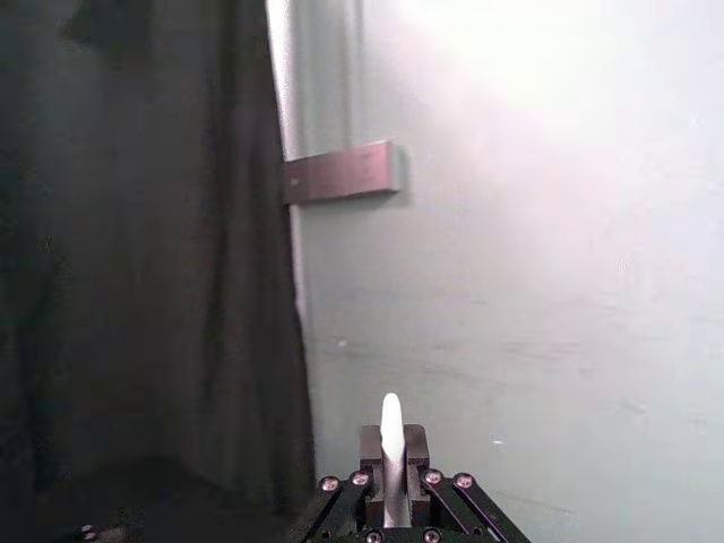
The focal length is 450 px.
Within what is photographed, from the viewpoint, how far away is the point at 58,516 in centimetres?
66.1

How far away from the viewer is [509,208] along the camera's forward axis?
27.82 inches

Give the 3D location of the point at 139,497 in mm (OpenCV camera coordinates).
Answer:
(-351, 357, 698)

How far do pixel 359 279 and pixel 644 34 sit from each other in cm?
58.7

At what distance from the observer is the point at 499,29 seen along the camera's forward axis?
2.266ft

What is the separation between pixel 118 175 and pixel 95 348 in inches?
12.08

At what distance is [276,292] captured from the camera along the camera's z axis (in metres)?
0.94

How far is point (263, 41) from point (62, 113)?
1.349 ft

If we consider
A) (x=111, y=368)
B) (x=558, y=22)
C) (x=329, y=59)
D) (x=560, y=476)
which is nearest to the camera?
(x=558, y=22)

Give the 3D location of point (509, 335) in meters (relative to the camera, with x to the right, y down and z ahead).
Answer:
(0.241, 0.103, 0.722)

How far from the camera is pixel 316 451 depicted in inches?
38.91

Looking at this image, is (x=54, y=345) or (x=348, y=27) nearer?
(x=54, y=345)

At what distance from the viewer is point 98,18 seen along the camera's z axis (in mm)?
756

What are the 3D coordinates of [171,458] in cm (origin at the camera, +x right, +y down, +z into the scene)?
(-37.3, 36.6, 86.8)

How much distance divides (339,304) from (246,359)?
0.23 metres

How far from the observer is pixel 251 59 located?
2.977ft

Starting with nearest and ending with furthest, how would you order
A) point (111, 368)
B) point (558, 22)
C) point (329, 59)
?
point (558, 22), point (111, 368), point (329, 59)

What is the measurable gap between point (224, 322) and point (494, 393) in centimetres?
53.8

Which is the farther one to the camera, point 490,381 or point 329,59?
point 329,59

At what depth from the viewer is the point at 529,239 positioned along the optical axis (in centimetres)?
69.3

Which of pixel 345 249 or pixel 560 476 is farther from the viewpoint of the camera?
pixel 345 249

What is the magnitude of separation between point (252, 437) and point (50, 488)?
1.163 feet

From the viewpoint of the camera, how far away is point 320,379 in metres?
0.97
